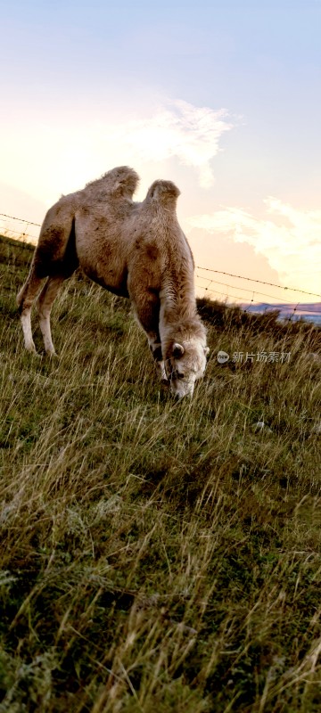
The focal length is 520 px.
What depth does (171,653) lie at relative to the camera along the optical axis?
237 centimetres

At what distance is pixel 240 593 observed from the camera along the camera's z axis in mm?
3057

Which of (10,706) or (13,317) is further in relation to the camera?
(13,317)

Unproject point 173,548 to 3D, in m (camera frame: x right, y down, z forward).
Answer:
(0.08, 1.20, 3.26)

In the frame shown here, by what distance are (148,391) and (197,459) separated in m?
2.07

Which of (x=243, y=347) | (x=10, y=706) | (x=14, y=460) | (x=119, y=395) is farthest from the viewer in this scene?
(x=243, y=347)

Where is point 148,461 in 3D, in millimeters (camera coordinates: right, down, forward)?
(-102, 885, 4426)

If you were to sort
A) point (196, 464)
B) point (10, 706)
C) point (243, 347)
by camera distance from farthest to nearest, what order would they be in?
1. point (243, 347)
2. point (196, 464)
3. point (10, 706)

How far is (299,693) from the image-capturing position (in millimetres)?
2344

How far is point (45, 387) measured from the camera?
5680mm

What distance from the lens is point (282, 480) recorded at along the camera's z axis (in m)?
5.25

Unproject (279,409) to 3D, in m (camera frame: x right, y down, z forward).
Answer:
(1.72, 0.77, 7.58)

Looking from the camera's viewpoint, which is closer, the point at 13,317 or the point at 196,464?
the point at 196,464

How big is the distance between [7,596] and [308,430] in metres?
5.38

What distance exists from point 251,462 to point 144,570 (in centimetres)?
257

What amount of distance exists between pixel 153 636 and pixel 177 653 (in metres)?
0.15

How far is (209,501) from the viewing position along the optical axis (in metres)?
4.15

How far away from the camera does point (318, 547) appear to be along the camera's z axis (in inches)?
154

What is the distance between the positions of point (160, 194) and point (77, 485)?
16.3 ft

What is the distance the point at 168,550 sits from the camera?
10.6 ft

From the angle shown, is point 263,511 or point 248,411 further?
point 248,411

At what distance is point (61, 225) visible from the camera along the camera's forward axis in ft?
26.2

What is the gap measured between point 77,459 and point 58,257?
501 centimetres
